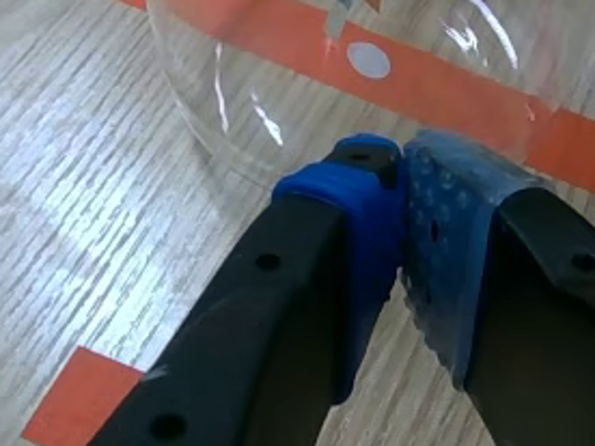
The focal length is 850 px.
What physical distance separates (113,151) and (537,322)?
0.391 ft

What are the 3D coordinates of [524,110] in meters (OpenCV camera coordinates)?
(0.054, -0.027, 0.199)

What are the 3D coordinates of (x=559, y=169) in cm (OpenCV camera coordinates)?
(6.0, -1.3, 19.2)

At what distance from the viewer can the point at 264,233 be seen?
115mm

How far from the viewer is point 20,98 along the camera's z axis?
0.674 feet

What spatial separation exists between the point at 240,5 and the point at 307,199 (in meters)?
0.103

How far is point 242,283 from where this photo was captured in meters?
0.104

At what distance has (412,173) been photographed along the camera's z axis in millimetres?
138

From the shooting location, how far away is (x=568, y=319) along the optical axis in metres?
0.099

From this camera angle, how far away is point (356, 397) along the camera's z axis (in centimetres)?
16.8

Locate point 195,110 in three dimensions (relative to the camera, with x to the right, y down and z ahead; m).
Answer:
(-0.024, -0.027, 0.198)

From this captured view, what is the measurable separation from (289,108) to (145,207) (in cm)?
4.0

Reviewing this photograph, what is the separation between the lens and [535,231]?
0.111 meters

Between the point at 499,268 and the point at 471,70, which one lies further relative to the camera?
the point at 471,70

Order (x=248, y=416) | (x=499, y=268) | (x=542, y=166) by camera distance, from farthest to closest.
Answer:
(x=542, y=166) → (x=499, y=268) → (x=248, y=416)

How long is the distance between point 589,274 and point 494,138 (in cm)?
9.5

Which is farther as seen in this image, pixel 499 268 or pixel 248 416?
pixel 499 268

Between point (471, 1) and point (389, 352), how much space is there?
9.7 centimetres

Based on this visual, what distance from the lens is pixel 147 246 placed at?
185mm

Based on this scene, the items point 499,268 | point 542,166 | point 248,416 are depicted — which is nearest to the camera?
point 248,416

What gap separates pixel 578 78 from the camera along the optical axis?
8.09 inches
